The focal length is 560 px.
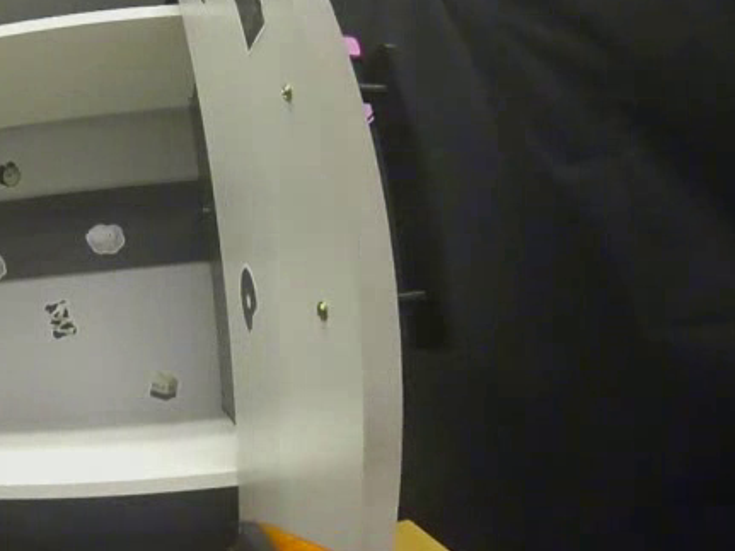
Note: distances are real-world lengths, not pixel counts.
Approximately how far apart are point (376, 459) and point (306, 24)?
0.176m

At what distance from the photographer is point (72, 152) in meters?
0.632

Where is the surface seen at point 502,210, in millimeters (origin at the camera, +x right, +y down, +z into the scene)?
(284, -143, 1088)

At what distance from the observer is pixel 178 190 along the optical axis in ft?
2.259

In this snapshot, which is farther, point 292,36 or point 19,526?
point 19,526

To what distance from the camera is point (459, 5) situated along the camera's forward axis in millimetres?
1139

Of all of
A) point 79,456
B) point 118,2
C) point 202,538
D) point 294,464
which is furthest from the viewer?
point 202,538

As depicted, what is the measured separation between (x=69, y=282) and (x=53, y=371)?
0.450 feet

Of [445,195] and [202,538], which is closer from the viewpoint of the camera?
[202,538]

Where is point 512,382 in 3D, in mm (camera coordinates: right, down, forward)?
(309, 224, 1070)

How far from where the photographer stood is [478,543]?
104.6 cm

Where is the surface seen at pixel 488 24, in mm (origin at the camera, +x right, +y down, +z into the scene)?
(339, -598, 1095)

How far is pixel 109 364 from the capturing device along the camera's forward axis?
0.637 metres

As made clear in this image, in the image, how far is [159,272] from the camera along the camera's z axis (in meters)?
0.672

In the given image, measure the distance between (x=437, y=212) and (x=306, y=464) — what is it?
852 millimetres

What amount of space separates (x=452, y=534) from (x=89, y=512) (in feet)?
2.435

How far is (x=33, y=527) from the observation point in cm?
59.1

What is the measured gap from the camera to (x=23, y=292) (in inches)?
23.38

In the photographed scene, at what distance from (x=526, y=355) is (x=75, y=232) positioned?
0.873 meters

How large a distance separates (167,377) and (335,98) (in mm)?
587

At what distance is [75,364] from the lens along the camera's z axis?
2.026 feet

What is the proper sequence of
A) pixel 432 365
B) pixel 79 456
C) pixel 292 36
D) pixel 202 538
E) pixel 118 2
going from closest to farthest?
pixel 292 36, pixel 79 456, pixel 118 2, pixel 202 538, pixel 432 365

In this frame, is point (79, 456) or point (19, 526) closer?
point (79, 456)
